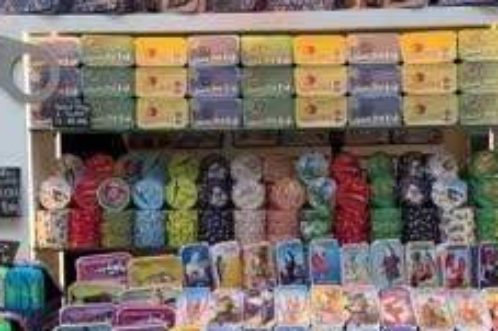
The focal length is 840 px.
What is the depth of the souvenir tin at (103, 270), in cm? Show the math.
Endpoints: (75, 265), (128, 268)
Actual size ~ 13.0 cm
Apparent size = sqrt((128 - 75)**2 + (268 - 265)**2) = 53 px
Distance = focal length * actual size / apparent size = 840 * 13.0 / 53 = 206.0 cm
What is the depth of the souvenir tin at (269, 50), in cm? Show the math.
Endpoints: (240, 50), (292, 50)
Actual size ~ 16.1 cm
Apparent size = 292 - 240 = 52 px
Distance = focal length * actual size / apparent size = 840 * 16.1 / 52 = 260.1 cm
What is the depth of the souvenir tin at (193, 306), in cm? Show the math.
Endpoints: (193, 287), (193, 325)
Actual size ~ 8.4 cm
Apparent size = 325 - 287 = 38 px
Distance = focal length * actual size / apparent size = 840 * 8.4 / 38 = 185.7 cm
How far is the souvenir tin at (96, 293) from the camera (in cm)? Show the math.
Endpoints: (68, 288), (124, 289)
Actual size ~ 13.4 cm
Apparent size = sqrt((124 - 68)**2 + (289 - 288)**2) = 56 px
Distance = focal length * actual size / apparent size = 840 * 13.4 / 56 = 201.0 cm
